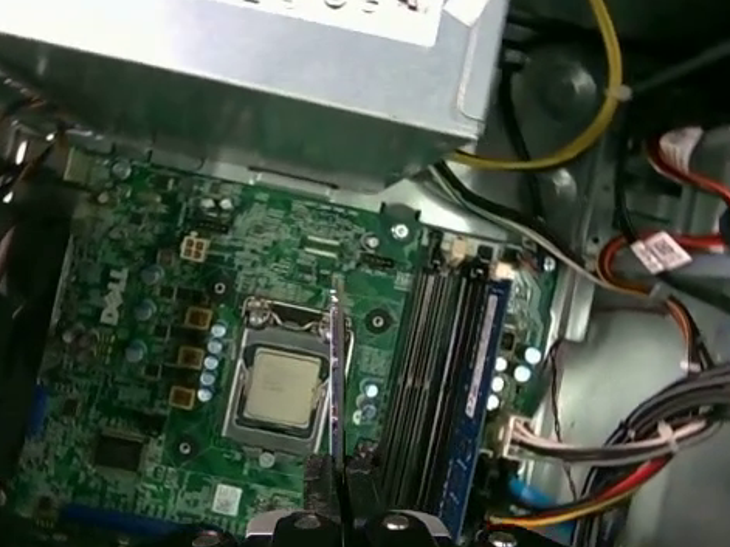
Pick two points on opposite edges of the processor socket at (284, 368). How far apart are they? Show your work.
Actual size ≈ 6.6 cm
Opposite edges: (270, 449), (295, 305)
Size in pixels = √((295 − 270)² + (449 − 305)²) = 146 px
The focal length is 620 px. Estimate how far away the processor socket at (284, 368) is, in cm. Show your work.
Depth = focal length × actual size / size in pixels = 620 × 6.6 / 146 = 28.0 cm
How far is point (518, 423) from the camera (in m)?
0.265
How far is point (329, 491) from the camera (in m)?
0.127
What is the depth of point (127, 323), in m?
0.281
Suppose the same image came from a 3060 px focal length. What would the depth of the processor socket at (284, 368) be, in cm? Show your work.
Depth = focal length × actual size / size in pixels = 3060 × 6.6 / 146 = 138.3 cm
